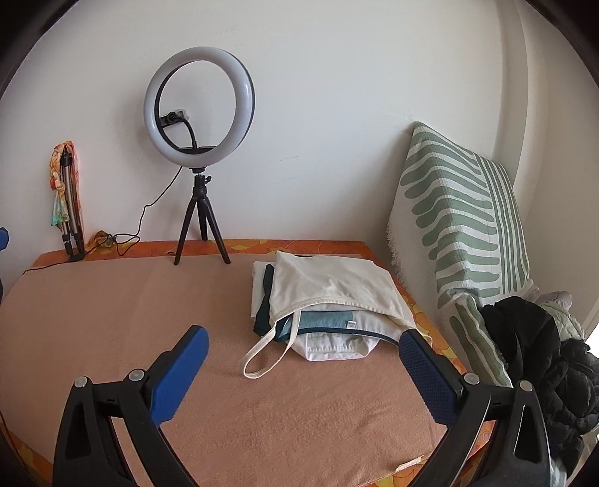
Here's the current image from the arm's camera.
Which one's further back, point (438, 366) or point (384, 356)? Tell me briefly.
Point (384, 356) is deeper.
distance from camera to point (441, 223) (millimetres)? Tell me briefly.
Point (441, 223) sits about 516 mm away.
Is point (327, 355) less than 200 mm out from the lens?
no
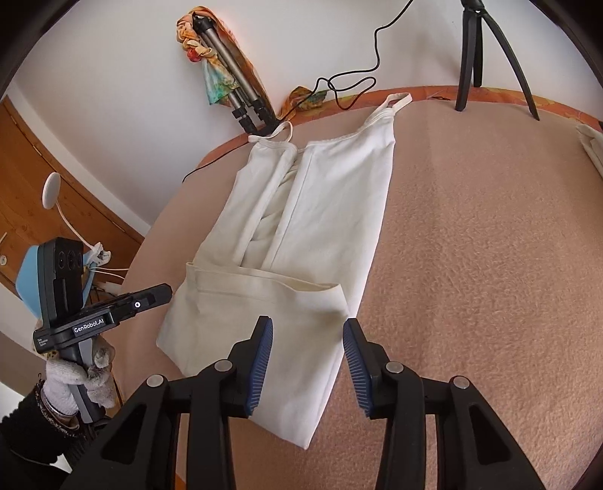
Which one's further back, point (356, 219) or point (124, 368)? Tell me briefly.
Point (124, 368) is deeper.
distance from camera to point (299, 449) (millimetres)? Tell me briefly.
Point (299, 449) sits about 115 mm away.
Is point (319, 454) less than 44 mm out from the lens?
no
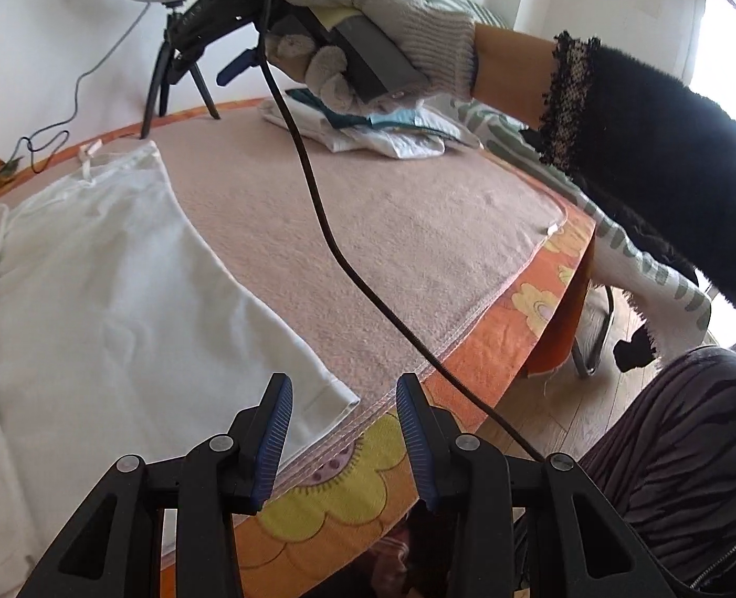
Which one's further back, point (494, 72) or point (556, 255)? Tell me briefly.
Point (556, 255) is deeper.
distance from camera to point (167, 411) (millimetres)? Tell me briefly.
Point (167, 411) sits about 129 mm away.
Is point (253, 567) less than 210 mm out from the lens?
yes
